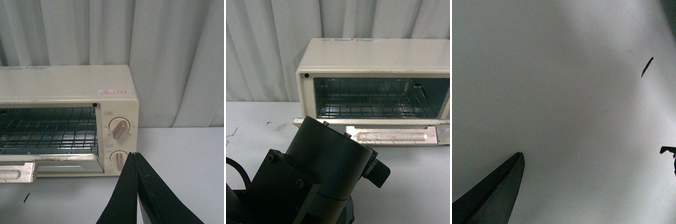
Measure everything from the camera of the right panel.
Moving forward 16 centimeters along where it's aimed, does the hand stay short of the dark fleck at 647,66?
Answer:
no
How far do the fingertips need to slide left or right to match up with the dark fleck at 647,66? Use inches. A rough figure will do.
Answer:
2 inches right or so.
